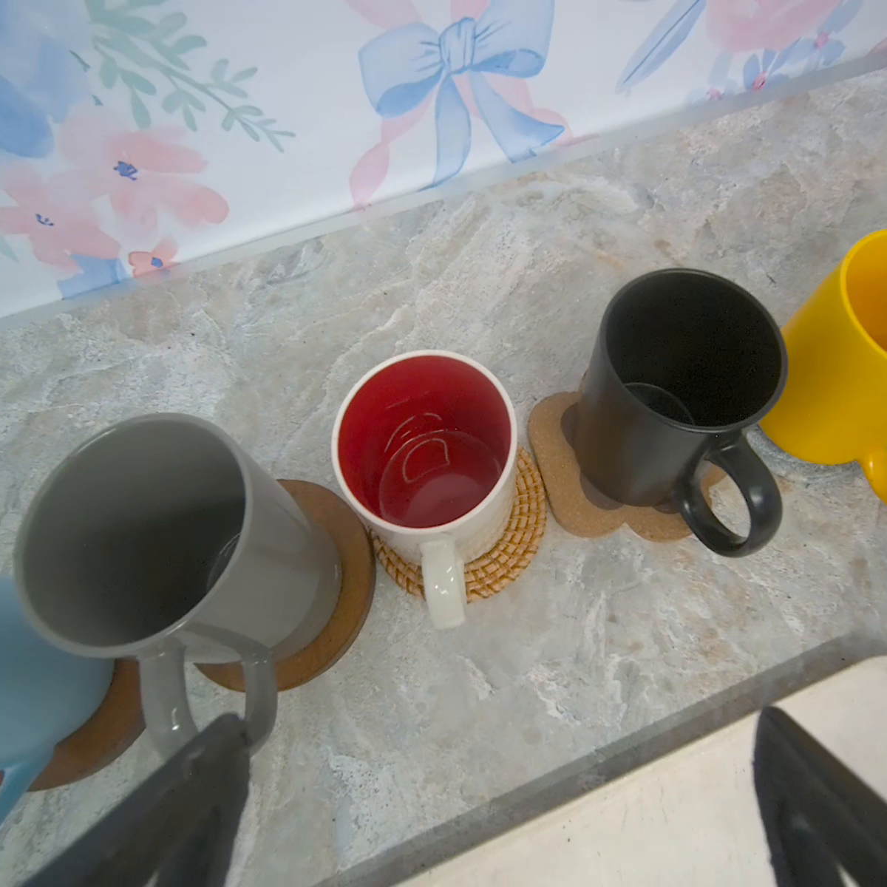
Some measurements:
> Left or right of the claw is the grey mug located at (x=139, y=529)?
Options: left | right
left
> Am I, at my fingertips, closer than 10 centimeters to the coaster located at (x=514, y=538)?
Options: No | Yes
No
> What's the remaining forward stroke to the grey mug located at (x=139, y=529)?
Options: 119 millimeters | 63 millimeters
119 millimeters
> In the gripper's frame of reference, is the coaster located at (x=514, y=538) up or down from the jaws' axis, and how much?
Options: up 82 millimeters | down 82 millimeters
down 82 millimeters
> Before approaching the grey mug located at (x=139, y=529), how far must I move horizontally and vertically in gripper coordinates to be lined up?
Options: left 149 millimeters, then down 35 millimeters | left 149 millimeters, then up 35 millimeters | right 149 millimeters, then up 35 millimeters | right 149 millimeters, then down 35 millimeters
left 149 millimeters, then down 35 millimeters
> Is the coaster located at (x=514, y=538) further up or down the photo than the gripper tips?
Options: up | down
up
